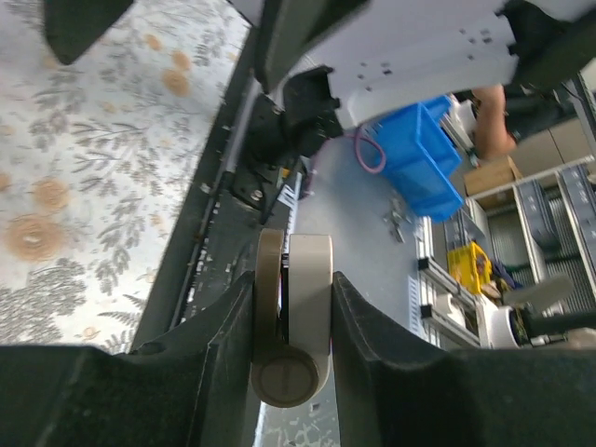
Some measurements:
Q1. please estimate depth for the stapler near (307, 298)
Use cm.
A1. around 12.9 centimetres

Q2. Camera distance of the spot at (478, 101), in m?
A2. around 1.362 metres

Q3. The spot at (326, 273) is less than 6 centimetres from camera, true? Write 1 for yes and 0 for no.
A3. 0

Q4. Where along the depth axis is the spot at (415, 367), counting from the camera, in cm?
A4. around 4.4 centimetres

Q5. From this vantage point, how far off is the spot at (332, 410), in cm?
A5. around 48.7 centimetres

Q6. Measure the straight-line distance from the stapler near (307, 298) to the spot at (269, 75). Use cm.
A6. around 7.8 centimetres

